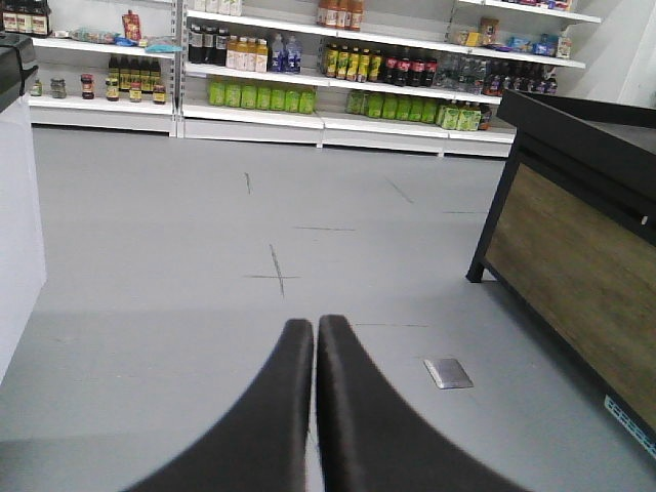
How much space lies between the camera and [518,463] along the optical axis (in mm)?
1270

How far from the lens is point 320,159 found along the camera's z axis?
123.28 inches

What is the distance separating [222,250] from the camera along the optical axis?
1.971 m

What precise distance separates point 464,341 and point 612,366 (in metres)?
0.424

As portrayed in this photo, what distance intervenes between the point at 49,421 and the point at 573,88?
3901 mm

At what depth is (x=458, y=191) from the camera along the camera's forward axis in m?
2.982

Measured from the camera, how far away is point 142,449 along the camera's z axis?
1.147 metres

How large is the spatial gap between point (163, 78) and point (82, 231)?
170.0cm

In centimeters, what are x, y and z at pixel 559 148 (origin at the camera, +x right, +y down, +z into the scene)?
(72.6, -23.0, 152.5)

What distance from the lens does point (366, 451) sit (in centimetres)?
7.9

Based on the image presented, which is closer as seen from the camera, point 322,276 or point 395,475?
point 395,475

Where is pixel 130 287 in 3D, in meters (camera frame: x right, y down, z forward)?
(-0.608, 0.206, 1.675)

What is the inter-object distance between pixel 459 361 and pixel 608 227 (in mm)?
581

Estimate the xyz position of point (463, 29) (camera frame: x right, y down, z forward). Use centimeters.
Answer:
(104.8, -138.9, 362.0)

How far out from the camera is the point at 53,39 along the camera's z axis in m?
2.784

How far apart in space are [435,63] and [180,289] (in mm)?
2551

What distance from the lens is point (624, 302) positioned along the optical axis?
137.7 cm

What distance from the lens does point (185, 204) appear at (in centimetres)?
228.3

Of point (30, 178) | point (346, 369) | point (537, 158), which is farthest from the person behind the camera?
point (537, 158)

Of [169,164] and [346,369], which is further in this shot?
[169,164]

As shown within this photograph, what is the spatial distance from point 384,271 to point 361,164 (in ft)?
4.197

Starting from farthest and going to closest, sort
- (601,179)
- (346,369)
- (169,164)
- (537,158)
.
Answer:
(169,164) > (537,158) > (601,179) > (346,369)

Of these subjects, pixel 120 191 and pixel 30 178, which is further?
pixel 120 191
